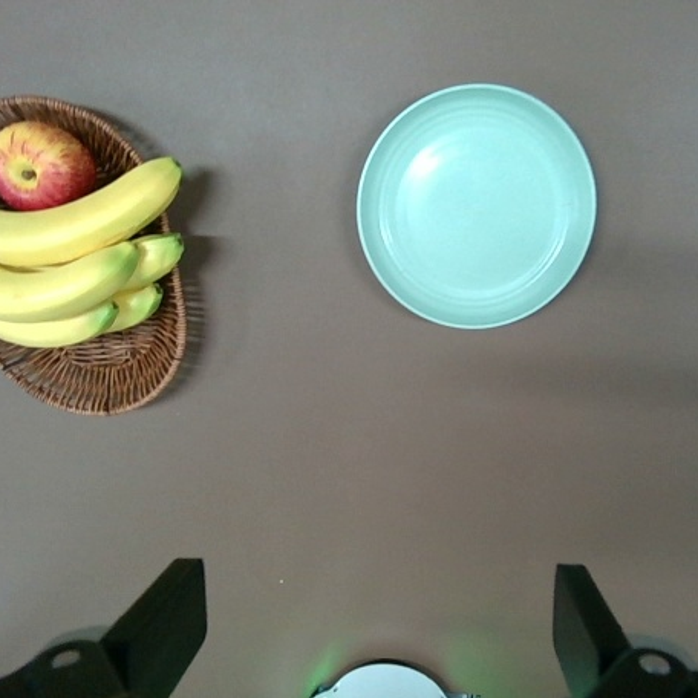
Question: What's the approach distance from the fingertips to the plate at (476,207)? Tell me briefly.
Answer: 36.6 cm from the fingertips.

Question: Please say if the plate at (476,207) is on the left or right of the tool. Tell me briefly.
Answer: Right!

Question: Determine the vertical component, in the gripper camera image, of the plate at (476,207)'s offset from the gripper's pointing line. Tell me briefly.
Answer: Roughly 17.5 cm up.

